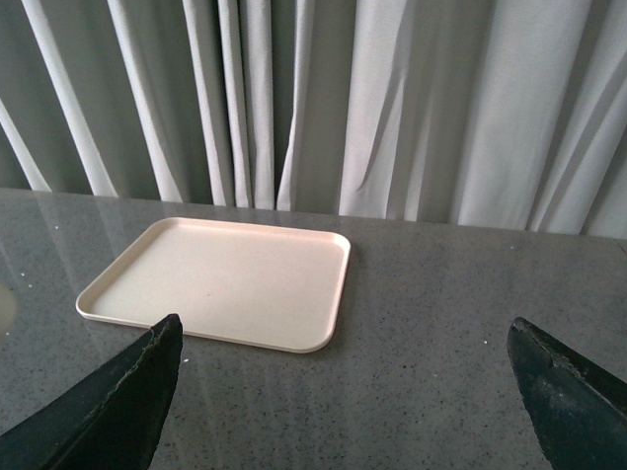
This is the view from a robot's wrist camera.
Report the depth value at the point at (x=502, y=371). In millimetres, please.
384 millimetres
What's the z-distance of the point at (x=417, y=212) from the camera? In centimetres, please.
62.4 centimetres
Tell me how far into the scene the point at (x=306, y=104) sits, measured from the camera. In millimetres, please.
566 millimetres
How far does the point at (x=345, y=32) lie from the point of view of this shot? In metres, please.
0.516 metres
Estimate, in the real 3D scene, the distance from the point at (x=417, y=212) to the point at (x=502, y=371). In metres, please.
0.295 metres
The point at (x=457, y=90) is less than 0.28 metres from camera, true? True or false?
False
